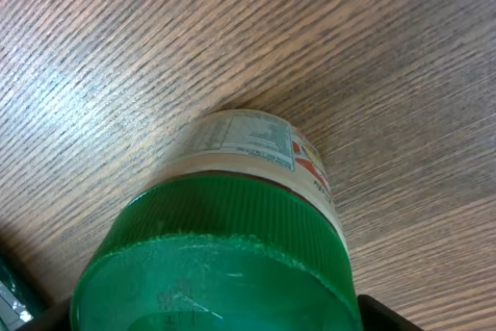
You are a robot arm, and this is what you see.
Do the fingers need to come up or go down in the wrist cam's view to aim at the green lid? up
